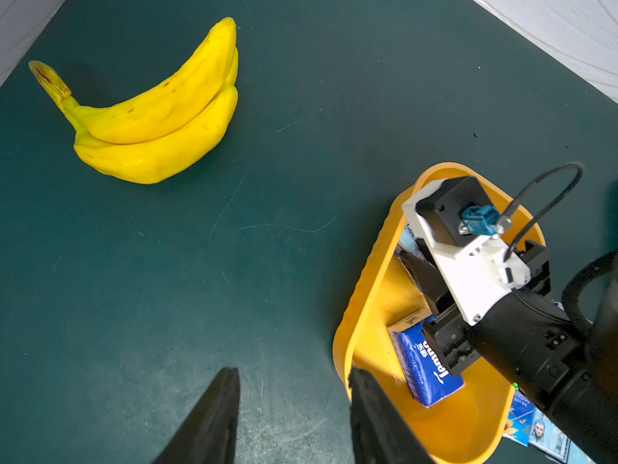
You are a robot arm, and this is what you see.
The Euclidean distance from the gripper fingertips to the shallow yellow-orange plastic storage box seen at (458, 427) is 26.8 centimetres.
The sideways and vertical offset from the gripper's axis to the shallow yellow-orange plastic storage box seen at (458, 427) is 15.9 centimetres to the right and 19.2 centimetres down.
